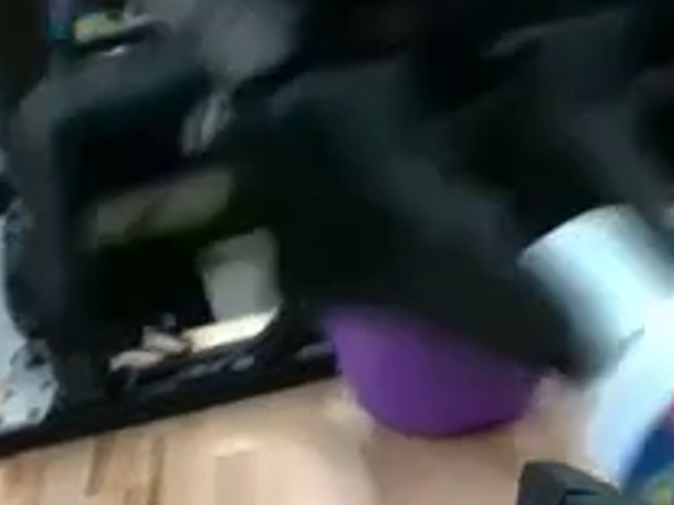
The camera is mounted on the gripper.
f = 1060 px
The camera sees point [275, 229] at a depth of 234 mm.
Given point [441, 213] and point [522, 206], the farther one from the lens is point [522, 206].
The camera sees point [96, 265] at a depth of 228 mm.
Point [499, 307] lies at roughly 210 mm from the camera.
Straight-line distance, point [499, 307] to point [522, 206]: 50 mm.
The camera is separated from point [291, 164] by 226 mm.
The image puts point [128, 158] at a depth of 222 mm.
